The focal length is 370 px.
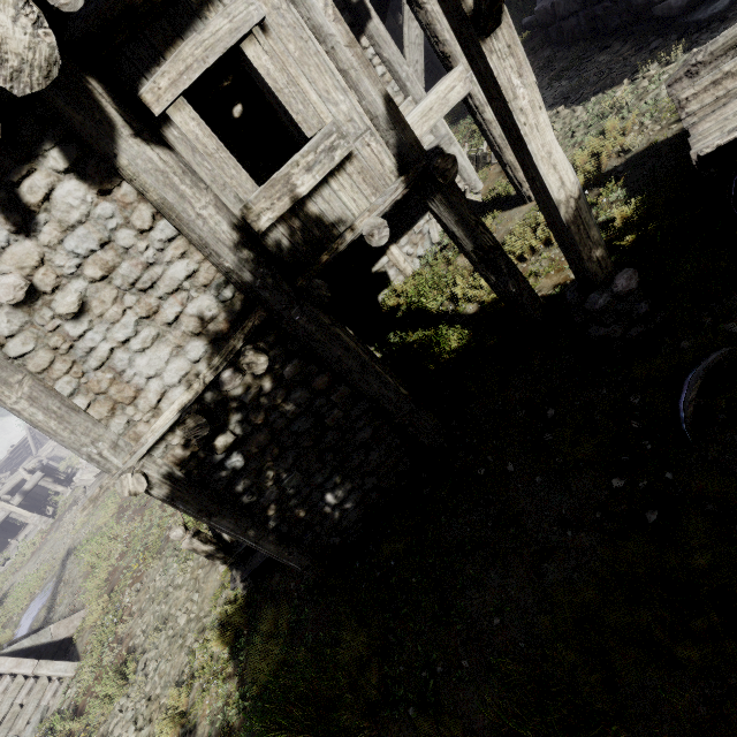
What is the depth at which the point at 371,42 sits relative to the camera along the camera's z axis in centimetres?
756

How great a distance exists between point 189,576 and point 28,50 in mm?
10237

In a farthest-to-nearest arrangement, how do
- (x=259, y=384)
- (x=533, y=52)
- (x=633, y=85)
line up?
1. (x=533, y=52)
2. (x=633, y=85)
3. (x=259, y=384)

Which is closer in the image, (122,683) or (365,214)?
(365,214)

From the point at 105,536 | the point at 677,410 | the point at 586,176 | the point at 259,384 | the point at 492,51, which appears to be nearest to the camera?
the point at 492,51

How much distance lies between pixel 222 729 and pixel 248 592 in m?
1.99

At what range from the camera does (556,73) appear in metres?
9.42

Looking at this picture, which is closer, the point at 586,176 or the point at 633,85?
the point at 586,176

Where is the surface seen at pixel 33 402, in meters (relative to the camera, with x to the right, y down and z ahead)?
(-3.43, 0.35, 3.78)

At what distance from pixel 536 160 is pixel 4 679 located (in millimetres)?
16247

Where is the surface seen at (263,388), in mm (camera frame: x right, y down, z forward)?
(-1281, 245, 4480)

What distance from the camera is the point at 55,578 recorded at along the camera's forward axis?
15938 mm

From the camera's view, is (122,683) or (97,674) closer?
(122,683)

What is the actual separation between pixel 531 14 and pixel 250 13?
14.9 m

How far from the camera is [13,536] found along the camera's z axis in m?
26.6

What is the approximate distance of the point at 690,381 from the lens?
341 centimetres

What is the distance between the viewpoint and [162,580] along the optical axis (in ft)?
32.6

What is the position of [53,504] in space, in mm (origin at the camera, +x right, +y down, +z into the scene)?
(-22542, 9767, 26375)

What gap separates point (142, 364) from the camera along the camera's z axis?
159 inches

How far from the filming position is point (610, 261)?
3.96 metres

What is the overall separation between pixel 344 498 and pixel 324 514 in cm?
38

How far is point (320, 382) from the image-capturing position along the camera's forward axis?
4582mm

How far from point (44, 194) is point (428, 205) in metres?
3.88
